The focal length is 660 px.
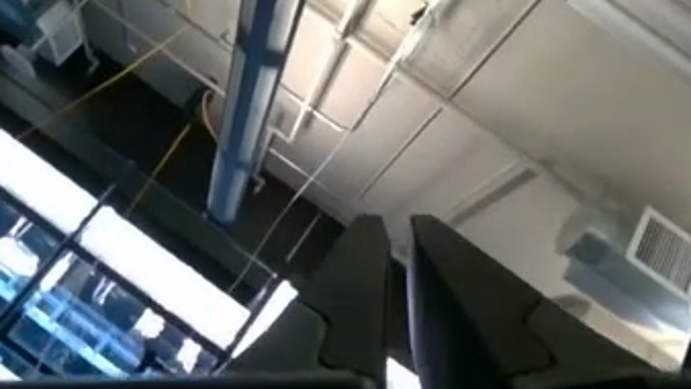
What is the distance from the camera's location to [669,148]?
293.7 centimetres

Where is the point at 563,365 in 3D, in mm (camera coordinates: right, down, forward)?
(21, 16, 66)

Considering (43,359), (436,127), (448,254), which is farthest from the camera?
(43,359)

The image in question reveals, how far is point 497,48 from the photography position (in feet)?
9.900

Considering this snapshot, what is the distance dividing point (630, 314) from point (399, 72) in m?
1.690

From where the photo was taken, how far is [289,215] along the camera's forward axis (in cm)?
516.1

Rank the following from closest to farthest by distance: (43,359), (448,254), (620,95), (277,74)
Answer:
(448,254) < (277,74) < (620,95) < (43,359)

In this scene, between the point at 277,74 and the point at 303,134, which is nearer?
the point at 277,74

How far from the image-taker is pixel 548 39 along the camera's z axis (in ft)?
9.231

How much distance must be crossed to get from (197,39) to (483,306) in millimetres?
4458

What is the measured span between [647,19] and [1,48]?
4565mm

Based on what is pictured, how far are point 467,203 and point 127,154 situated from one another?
8.140 feet

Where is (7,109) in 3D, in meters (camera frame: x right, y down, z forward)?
(-2.436, -0.611, 4.679)

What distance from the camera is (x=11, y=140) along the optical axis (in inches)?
181.81

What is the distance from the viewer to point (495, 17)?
9.425ft

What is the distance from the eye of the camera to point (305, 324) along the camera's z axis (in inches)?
2.87

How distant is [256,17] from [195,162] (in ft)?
9.729

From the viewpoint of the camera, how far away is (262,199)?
5132 mm

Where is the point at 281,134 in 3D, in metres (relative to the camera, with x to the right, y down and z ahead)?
(-0.464, -0.438, 4.736)

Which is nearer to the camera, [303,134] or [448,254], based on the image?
[448,254]

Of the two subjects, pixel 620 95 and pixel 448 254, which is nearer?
pixel 448 254

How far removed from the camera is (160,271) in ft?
15.397

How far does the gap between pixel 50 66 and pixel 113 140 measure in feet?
2.440
